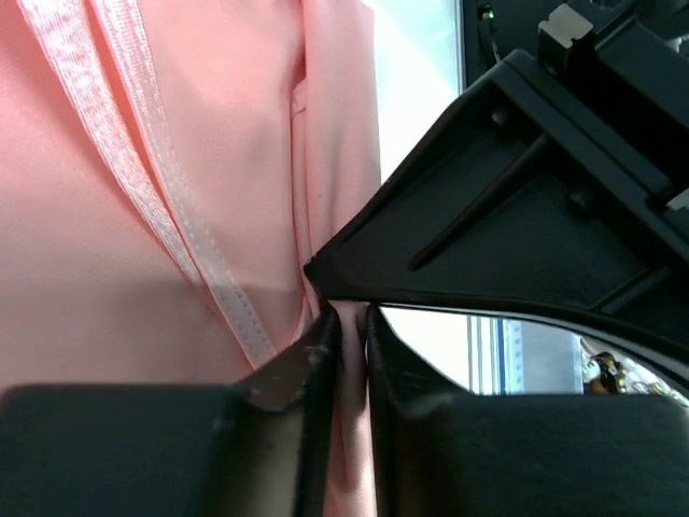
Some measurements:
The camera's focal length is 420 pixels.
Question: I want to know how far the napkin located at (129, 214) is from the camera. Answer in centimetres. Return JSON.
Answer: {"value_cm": 9.5}

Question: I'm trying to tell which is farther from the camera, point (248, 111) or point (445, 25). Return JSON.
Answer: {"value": "point (445, 25)"}

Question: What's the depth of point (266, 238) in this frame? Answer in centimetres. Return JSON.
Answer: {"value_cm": 12.7}

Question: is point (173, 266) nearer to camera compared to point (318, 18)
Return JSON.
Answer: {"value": true}

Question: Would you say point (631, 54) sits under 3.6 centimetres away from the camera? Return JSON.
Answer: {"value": false}

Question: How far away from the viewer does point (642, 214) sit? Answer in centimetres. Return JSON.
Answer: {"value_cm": 8.3}

